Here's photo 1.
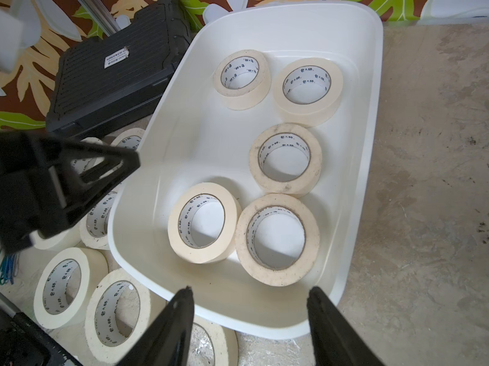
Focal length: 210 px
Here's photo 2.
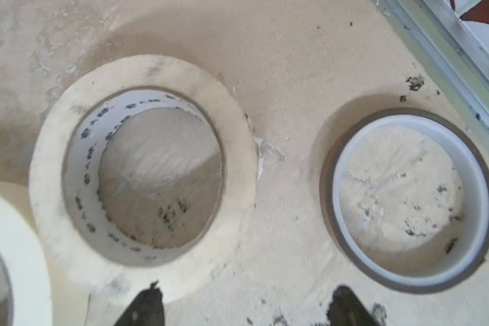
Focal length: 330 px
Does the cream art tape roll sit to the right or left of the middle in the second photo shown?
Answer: Left.
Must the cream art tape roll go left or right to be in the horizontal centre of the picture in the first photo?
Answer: Right.
